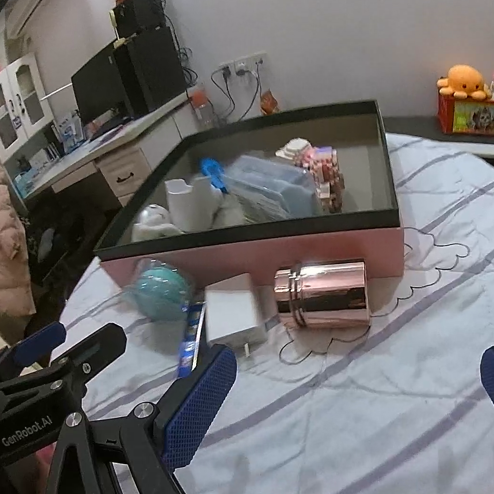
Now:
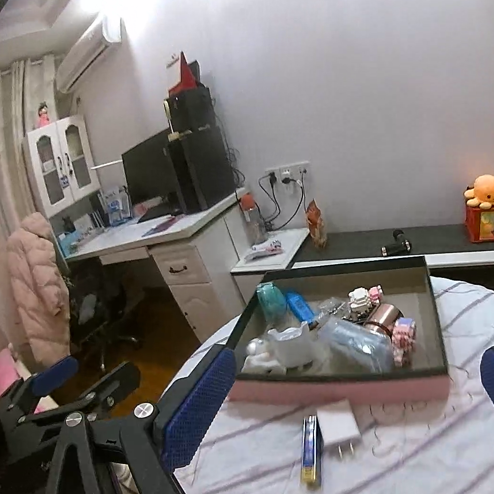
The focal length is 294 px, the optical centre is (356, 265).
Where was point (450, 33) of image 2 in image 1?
out of view
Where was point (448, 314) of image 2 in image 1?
[406, 168]
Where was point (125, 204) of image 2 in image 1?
[78, 128]
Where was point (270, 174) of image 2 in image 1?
[224, 68]
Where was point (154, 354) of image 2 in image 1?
hidden
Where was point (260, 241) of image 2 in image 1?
hidden
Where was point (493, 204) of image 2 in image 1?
[469, 94]
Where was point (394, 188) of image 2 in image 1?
[358, 75]
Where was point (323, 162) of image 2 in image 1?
[280, 50]
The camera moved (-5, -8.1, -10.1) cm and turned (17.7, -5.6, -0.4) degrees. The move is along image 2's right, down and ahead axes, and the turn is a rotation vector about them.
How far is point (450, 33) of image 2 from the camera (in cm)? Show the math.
Match in image 1: out of view, so can't triangulate
Depth by eye ≈ 92.4 cm
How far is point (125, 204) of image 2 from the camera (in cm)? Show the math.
Match in image 1: (78, 128)
Lens distortion: too large to triangulate
Depth by eye ≈ 160.0 cm
